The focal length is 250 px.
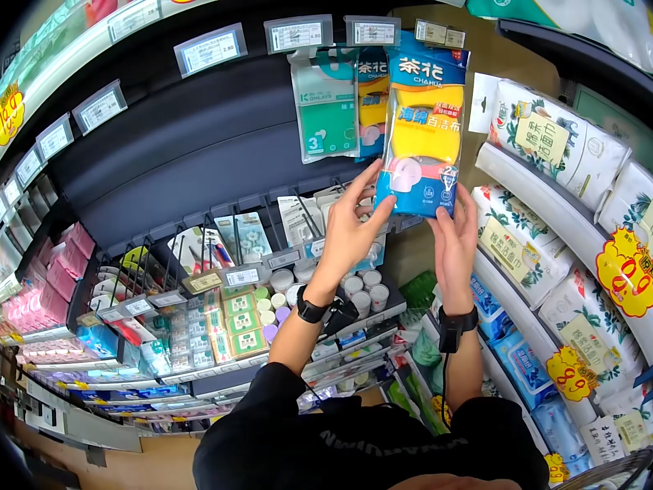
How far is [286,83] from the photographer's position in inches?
17.17

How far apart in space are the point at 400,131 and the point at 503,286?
30.0cm

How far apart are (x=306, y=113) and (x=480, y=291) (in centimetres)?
52.7

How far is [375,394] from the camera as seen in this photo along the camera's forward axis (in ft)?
4.718

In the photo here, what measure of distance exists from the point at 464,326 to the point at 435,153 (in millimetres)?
269

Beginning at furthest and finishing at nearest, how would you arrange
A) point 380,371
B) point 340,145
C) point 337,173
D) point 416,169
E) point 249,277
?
point 380,371 > point 337,173 > point 340,145 > point 249,277 > point 416,169

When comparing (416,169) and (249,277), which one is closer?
(416,169)

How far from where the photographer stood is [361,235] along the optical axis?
0.336 m

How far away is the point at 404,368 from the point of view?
45.16 inches

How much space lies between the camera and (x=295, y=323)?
39.0cm

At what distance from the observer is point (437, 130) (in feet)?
1.037

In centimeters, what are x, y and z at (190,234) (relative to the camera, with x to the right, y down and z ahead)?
(-36.3, -2.7, 60.1)

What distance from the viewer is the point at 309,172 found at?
2.071 feet

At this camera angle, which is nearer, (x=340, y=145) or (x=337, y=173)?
(x=340, y=145)

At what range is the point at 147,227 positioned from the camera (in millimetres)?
556

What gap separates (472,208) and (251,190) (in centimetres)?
49.4

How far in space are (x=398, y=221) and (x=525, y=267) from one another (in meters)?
0.287

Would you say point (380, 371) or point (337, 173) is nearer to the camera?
point (337, 173)

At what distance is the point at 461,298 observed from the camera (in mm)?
342

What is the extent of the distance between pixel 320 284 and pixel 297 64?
42.4 centimetres

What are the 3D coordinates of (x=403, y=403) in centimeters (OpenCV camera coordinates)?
(41.5, 88.2, 115.4)

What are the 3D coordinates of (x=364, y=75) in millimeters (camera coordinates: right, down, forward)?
(77, -364, 450)

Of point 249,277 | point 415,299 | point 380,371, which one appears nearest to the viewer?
point 249,277
